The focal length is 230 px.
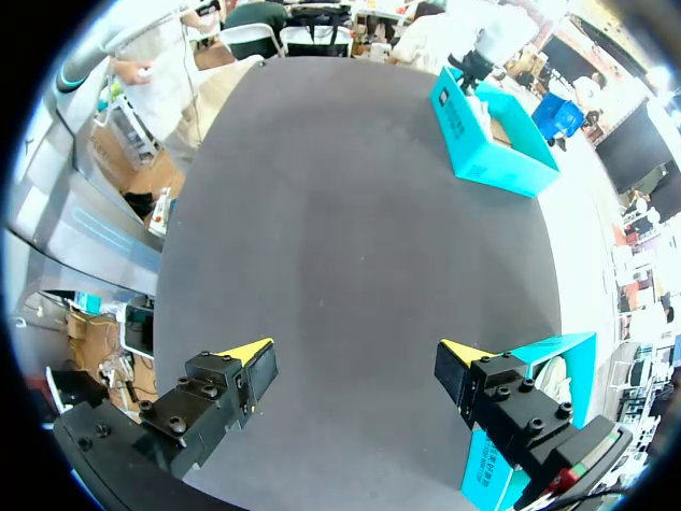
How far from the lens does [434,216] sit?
0.430 metres

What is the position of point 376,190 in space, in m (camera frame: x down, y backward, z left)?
(-0.130, -0.438, -0.070)

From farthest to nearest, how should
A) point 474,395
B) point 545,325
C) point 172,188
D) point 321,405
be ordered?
point 172,188 > point 545,325 > point 321,405 > point 474,395

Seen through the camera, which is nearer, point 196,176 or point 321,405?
point 321,405

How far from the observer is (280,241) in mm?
394

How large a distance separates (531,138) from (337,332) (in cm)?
77.1

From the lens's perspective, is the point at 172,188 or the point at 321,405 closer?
the point at 321,405

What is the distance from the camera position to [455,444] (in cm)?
28.8

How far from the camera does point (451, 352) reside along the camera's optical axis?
0.303 ft

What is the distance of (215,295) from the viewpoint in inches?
14.08

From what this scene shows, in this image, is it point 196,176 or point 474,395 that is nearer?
point 474,395

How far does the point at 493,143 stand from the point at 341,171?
1.062ft

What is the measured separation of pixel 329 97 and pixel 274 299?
553mm

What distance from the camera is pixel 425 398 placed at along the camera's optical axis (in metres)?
0.323

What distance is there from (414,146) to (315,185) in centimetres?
26.6

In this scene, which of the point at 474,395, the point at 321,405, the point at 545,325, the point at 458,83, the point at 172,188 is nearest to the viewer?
the point at 474,395

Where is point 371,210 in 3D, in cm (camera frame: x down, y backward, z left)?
(-8.6, -42.4, -5.9)

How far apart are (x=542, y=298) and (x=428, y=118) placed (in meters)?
0.583

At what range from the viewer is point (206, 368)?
0.217ft

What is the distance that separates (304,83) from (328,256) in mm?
572

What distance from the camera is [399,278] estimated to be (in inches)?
15.25

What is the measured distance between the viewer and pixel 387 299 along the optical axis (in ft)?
1.229

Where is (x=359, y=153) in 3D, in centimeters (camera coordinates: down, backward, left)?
(-22.7, -46.6, -4.0)
